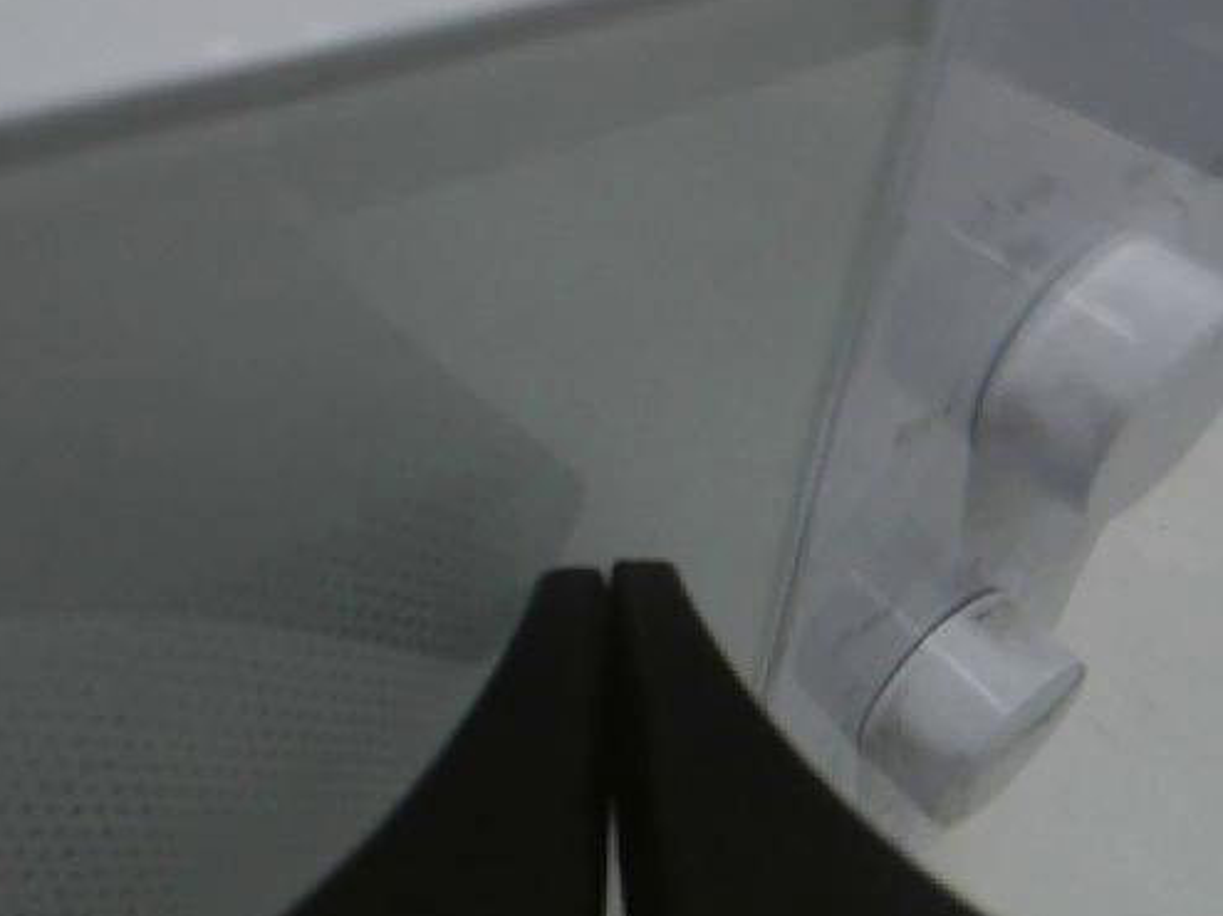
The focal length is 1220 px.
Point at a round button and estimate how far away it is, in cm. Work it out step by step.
Pixel: (986, 687)
Endpoints: (899, 784), (1038, 632)
Apparent size = sqrt((1038 - 899)^2 + (784 - 632)^2) = 206 px
Real size ≈ 3.5 cm
Distance from the camera = focal length * real size / apparent size = 1220 * 3.5 / 206 = 20.7 cm
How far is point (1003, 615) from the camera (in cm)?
21.5
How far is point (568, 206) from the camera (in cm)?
10.2
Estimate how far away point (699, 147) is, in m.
0.108
